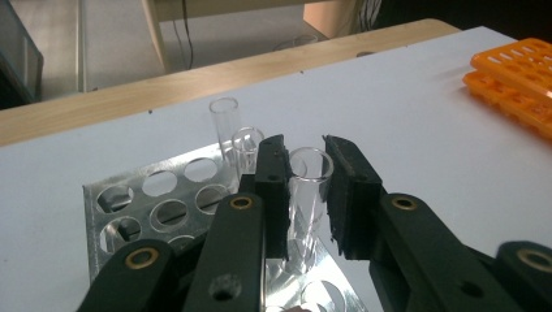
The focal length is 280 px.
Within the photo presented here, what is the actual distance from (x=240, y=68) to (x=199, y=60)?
144.4 cm

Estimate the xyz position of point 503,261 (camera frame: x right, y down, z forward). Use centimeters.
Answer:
(4.7, 2.2, 5.8)

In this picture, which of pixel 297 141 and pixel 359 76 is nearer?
pixel 297 141

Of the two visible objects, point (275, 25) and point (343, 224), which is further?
point (275, 25)

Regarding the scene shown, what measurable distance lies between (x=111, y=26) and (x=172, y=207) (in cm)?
245.9

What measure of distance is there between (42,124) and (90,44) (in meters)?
1.942

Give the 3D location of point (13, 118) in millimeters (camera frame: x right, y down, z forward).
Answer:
(-304, -43, 326)

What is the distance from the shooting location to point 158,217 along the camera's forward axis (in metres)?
0.141

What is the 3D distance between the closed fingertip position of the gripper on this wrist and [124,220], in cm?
9.4

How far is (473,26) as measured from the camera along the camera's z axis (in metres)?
1.108

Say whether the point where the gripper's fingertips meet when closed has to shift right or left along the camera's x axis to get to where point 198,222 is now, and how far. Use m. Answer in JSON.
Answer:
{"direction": "left", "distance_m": 0.048}

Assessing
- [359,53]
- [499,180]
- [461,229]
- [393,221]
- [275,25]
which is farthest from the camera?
[275,25]

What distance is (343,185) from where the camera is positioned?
0.084 metres

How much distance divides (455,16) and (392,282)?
56.65 inches

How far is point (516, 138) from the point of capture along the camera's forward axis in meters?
0.308

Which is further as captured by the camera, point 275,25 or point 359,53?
point 275,25

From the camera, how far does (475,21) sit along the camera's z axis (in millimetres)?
1096

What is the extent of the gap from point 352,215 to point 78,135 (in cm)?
30.2

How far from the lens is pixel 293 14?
7.524ft

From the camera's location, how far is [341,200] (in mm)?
84

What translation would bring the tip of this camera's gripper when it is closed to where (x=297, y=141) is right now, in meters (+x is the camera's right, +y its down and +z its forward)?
(0.012, -0.017, 0.180)

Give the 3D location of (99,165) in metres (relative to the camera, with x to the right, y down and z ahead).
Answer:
(-0.161, 0.009, 0.257)

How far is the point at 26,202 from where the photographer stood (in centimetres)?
22.8

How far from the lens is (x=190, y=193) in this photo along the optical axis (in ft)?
0.497

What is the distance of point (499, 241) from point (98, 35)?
7.917 ft

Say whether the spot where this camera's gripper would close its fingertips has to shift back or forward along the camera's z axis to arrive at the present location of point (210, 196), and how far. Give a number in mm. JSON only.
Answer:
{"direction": "forward", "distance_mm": 39}

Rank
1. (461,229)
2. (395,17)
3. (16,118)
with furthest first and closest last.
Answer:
(395,17) > (16,118) > (461,229)
